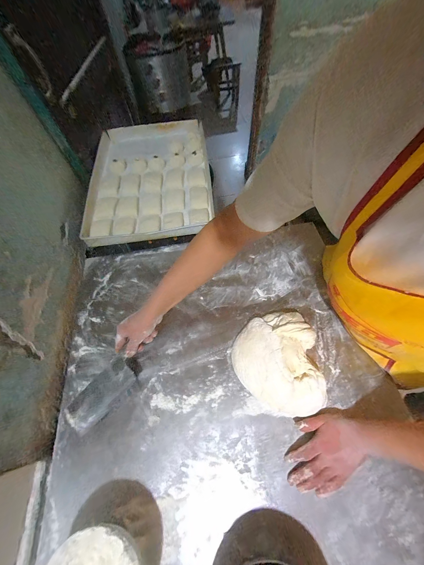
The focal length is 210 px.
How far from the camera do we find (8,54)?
0.49m

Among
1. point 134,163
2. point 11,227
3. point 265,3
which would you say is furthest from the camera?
point 265,3

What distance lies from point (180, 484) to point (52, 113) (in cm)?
105.8

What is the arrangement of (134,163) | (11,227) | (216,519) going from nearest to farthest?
(216,519) → (11,227) → (134,163)

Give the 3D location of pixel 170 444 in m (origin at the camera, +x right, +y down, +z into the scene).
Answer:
(-0.089, 0.349, 0.446)

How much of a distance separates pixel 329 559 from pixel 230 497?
0.19 metres

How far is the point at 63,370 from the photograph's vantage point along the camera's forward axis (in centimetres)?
55.3

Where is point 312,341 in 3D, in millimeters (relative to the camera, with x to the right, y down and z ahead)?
(230, 135, 473)

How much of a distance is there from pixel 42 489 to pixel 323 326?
71.2 cm

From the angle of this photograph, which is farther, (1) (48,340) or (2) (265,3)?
(2) (265,3)

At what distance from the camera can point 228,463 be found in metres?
0.43

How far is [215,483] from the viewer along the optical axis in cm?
41.6

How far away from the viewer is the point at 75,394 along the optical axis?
50.6 centimetres

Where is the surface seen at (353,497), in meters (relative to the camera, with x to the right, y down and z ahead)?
(0.269, 0.410, 0.395)

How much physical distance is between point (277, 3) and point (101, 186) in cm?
113.4

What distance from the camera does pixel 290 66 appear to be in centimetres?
116.2

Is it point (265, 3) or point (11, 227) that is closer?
point (11, 227)

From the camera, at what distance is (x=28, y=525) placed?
0.39 metres

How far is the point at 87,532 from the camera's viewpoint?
0.33m

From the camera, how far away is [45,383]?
492 mm

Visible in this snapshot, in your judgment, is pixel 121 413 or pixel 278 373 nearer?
pixel 278 373

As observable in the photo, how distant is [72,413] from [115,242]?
0.47 m

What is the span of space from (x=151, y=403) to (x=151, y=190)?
27.09 inches
